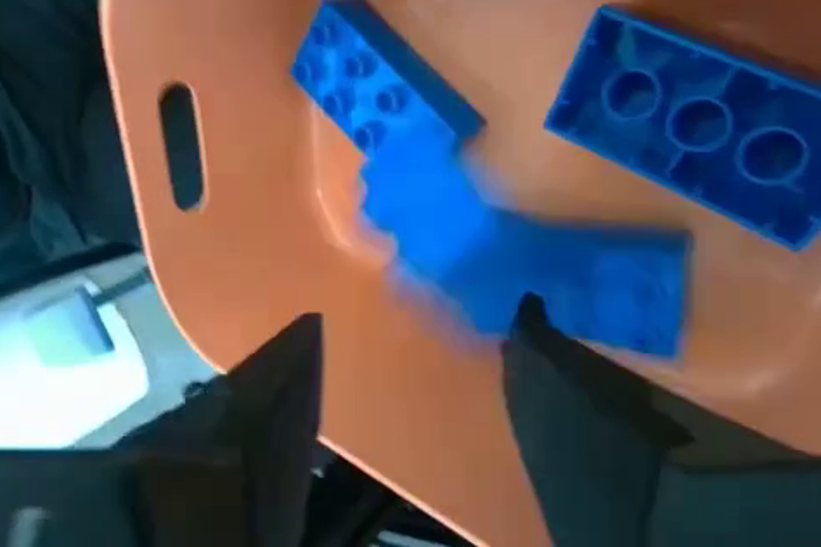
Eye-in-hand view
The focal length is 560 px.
1. Which way must the orange tray @ [269, 255] move to reach the blue block @ [754, 141], left or right?
right
2. Quick one: down or up in the image to get the gripper clear of the blue block @ [754, 141]?
down
3. camera-relative depth of the orange tray @ [269, 255] versus the blue block @ [754, 141]: farther or closer?
farther
4. Down or up: in the picture, where is the orange tray @ [269, 255] compared with the blue block @ [754, 141]?
down
